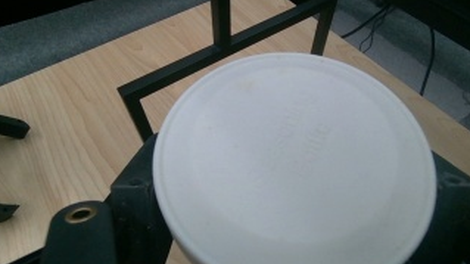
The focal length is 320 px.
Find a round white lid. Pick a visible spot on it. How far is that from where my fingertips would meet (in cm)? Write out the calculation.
Where the fingertips would meet: at (271, 150), depth ≈ 11.2 cm
Round white lid: at (295, 170), depth ≈ 7.2 cm
Ahead = object depth − fingertip depth = 7.2 − 11.2 = -4.0 cm
Right of the fingertips ≈ 0.2 cm
Down from the fingertips ≈ 0.2 cm
Straight-line distance = √(ahead² + right² + down²) = √((-4.0)² + 0.2² + 0.2²) = 4.0 cm
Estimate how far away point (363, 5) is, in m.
1.678
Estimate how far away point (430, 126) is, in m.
0.377
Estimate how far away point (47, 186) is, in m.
0.326
